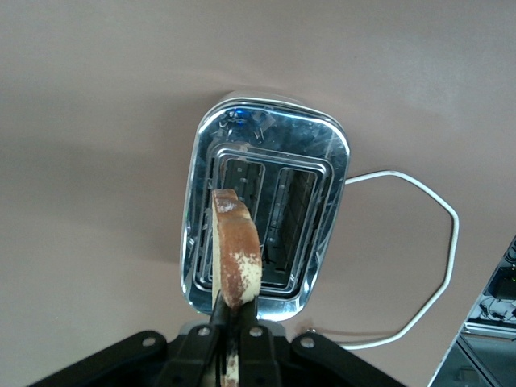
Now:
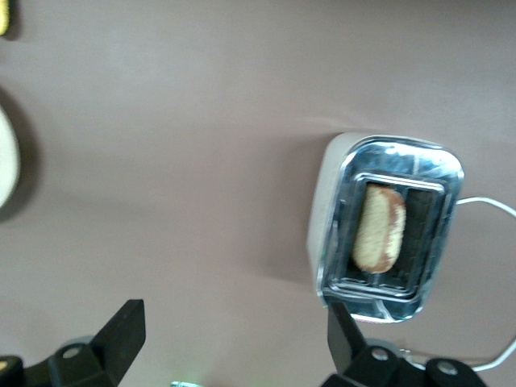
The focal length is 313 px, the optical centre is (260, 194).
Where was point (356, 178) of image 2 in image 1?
[215, 155]
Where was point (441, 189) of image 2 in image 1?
[324, 169]
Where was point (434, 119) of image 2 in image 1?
[342, 78]
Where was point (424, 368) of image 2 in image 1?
on the gripper
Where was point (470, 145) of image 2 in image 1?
[382, 111]
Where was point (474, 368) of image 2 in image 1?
[374, 342]
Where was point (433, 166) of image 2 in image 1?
[312, 141]
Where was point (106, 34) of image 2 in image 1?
out of view
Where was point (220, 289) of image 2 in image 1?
[102, 275]
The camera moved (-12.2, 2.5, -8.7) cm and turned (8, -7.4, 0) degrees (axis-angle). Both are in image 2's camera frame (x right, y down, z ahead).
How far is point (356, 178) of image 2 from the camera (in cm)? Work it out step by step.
Match in image 1: (215, 155)
Lens distortion: small
With the camera's turn undone = (215, 155) rotated by (-8, 7.4, 0) degrees = (256, 199)
Disparity in x = 256 - 356 = -100 px
Pixels from centre = 256 - 260 = -4 px
Depth = (focal length * move right - pixels from centre * move ahead) / disparity = (313 * (-12.2) - (-4) * (-8.7)) / (-100) = (-3818.6 - 34.8) / (-100) = -3853.4 / (-100) = 38.5 cm
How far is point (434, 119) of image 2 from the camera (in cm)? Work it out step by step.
Match in image 1: (342, 78)
Lens distortion: small
With the camera's turn undone = (342, 78) rotated by (-8, 7.4, 0) degrees = (383, 122)
Disparity in x = 383 - 434 = -51 px
Pixels from centre = 383 - 260 = 123 px
Depth = (focal length * move right - pixels from centre * move ahead) / disparity = (313 * (-12.2) - 123 * (-8.7)) / (-51) = (-3818.6 - (-1070.1)) / (-51) = -2748.5 / (-51) = 53.9 cm
